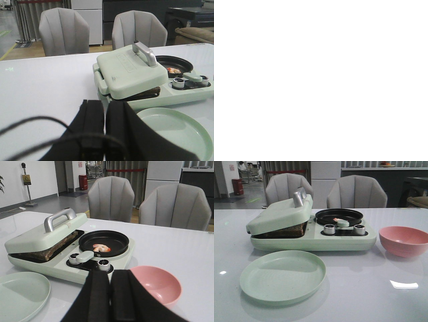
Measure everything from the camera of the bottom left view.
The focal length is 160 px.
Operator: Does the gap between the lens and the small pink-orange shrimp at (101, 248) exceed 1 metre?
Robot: no
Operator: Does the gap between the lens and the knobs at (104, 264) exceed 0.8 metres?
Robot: no
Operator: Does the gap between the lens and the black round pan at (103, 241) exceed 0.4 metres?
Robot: yes
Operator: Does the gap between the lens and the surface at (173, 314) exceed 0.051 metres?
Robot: yes
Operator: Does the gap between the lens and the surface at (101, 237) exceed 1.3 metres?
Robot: no
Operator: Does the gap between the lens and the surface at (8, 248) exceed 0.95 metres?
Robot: no
